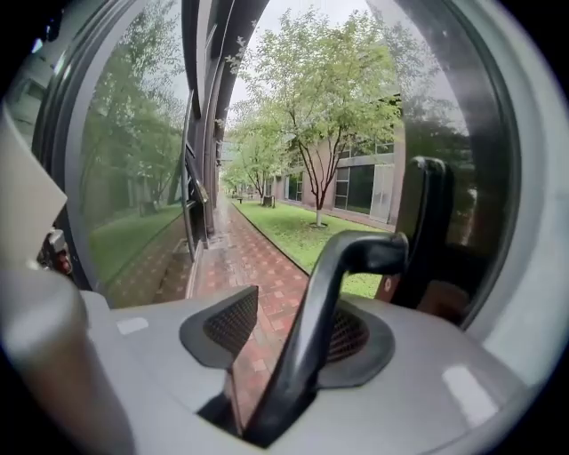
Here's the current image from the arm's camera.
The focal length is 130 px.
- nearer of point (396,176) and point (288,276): Point (288,276).
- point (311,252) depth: 2.6 m.
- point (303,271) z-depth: 2.1 m.
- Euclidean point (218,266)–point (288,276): 1.2 m.
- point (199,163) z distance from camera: 2.2 m.
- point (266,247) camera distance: 2.9 m.
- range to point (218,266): 2.1 m.
